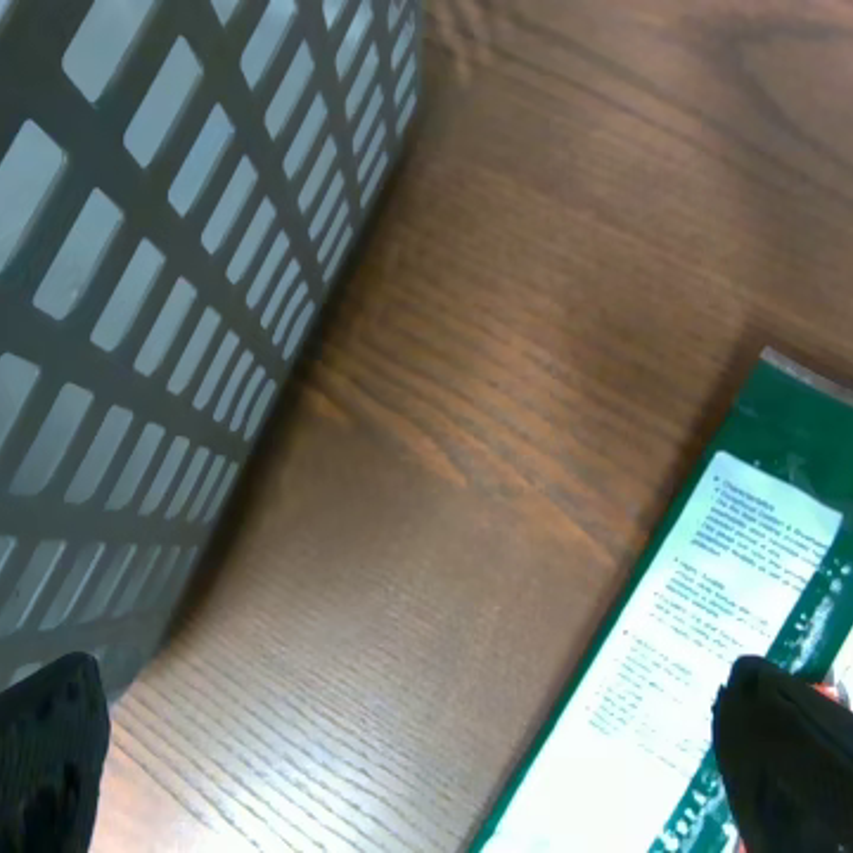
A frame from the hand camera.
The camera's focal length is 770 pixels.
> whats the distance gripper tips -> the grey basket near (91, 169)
roughly 4.8 in
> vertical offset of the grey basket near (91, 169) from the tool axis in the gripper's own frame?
2.0 in up
